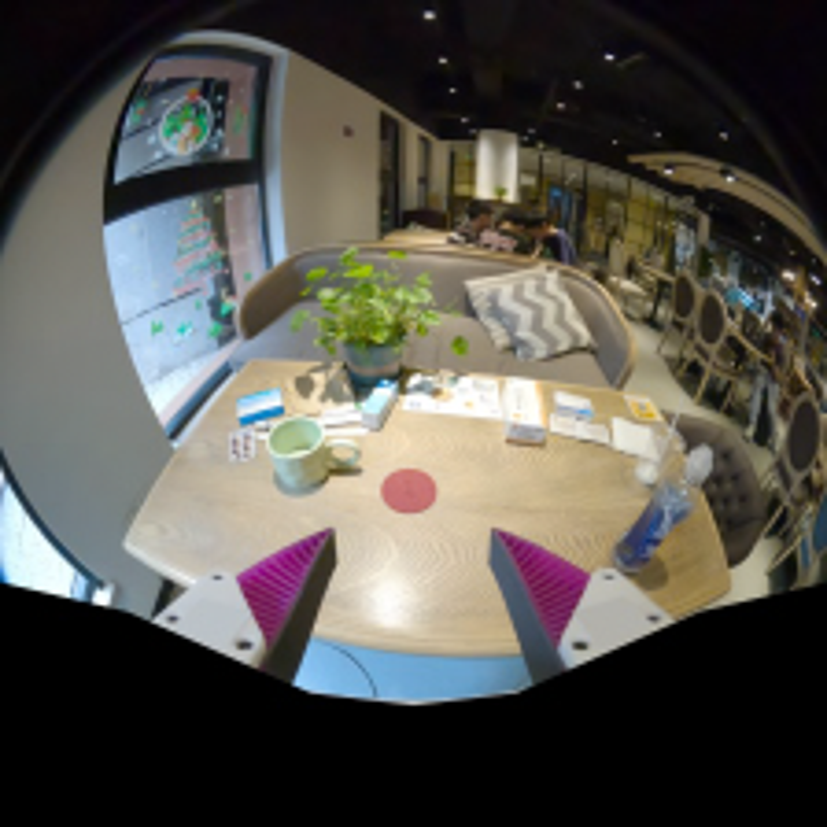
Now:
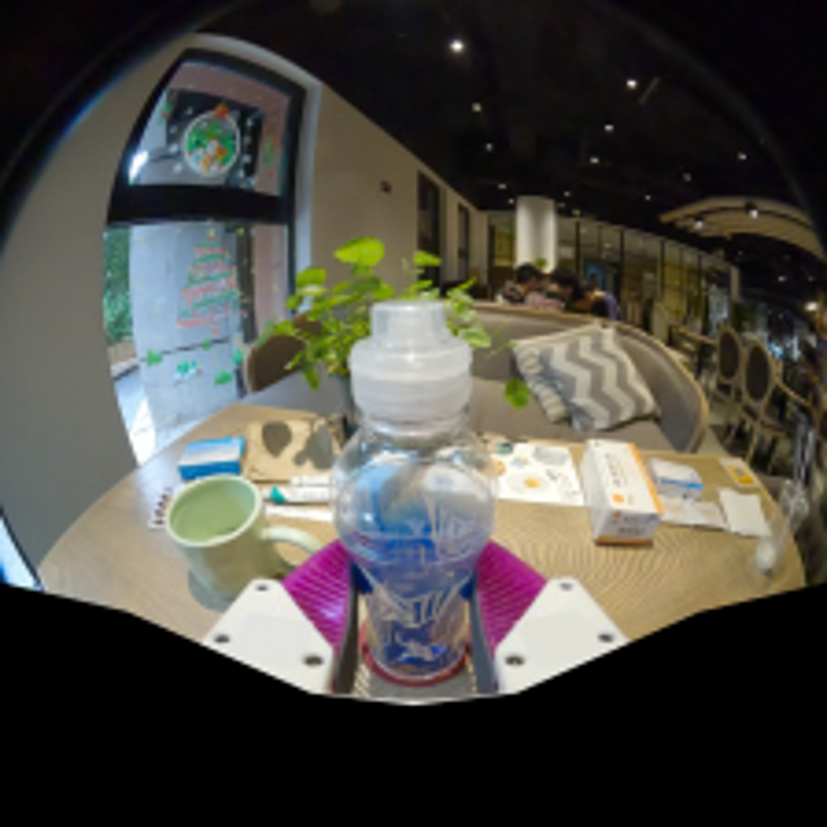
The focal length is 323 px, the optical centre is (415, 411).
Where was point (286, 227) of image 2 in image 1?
[257, 185]
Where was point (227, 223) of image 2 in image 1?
[205, 194]
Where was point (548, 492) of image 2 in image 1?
[479, 410]
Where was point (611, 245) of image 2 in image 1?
[575, 175]
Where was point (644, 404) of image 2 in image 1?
[580, 338]
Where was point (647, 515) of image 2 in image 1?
[536, 427]
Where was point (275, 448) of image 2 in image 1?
[304, 393]
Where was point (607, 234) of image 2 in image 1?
[571, 166]
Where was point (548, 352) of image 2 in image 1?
[496, 292]
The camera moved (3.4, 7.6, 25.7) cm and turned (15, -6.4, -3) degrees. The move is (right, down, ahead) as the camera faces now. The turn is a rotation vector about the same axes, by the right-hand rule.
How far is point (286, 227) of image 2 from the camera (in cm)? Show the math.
Same point in image 1: (257, 185)
Lens distortion: too large to triangulate
Estimated depth ≈ 147.9 cm
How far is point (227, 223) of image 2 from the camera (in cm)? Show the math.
Same point in image 1: (205, 194)
Lens distortion: too large to triangulate
Estimated depth ≈ 108.6 cm
